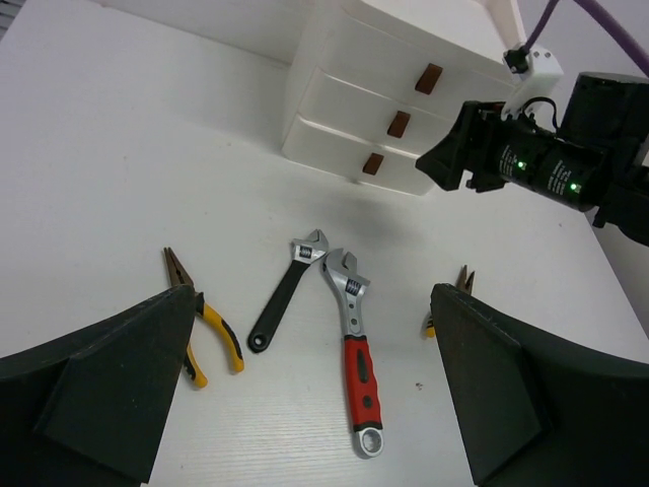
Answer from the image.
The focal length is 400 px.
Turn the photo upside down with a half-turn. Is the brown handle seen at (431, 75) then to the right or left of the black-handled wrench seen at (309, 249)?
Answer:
Left.
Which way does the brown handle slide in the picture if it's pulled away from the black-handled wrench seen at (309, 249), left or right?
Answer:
Right.
